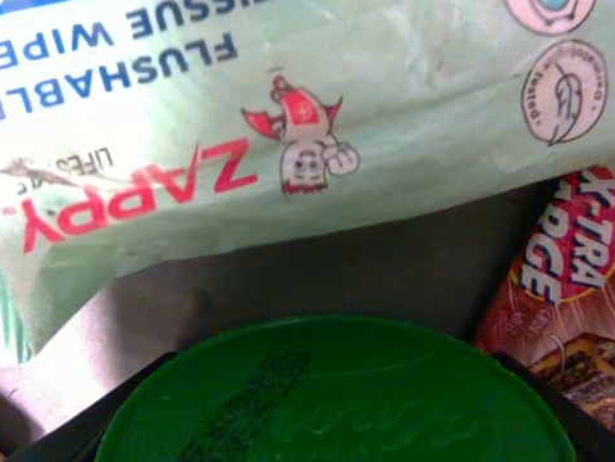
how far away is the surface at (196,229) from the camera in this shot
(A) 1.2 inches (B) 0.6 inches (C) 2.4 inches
C
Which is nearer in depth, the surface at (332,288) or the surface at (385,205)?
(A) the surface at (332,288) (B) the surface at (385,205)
B
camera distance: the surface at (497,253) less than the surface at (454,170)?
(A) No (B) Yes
A
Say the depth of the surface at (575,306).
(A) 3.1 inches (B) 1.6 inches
A
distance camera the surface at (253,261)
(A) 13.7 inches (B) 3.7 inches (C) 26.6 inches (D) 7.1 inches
B
